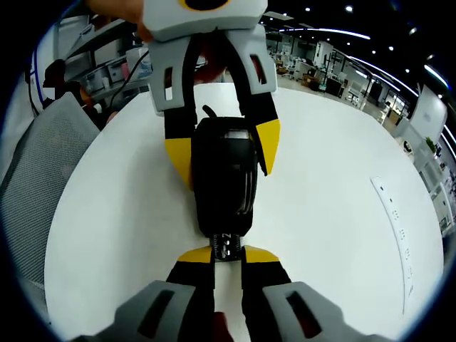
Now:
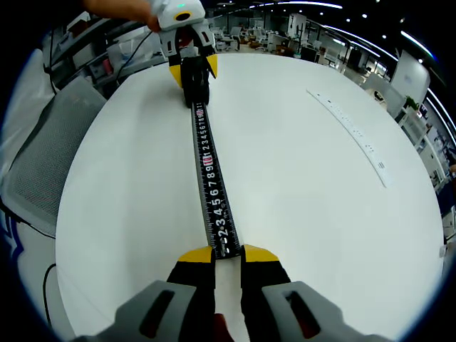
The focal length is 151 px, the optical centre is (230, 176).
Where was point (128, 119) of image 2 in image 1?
[106, 207]
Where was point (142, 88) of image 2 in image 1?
[140, 131]
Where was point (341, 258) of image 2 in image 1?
out of view
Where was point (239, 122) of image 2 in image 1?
hidden
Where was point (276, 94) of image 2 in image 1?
[342, 198]
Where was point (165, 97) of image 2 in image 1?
[165, 176]
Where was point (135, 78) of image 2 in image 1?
[141, 103]
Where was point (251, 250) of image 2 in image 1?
on the gripper
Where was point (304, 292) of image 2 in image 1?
on the gripper
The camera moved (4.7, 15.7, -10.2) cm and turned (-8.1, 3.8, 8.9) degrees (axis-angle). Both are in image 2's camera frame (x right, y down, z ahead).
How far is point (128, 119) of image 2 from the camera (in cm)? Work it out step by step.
In image 1: (106, 207)
Lens distortion: too large to triangulate
Estimated depth ≈ 23.5 cm
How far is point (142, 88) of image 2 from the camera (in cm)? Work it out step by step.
In image 1: (140, 131)
Lens distortion: too large to triangulate
Estimated depth ≈ 32.0 cm
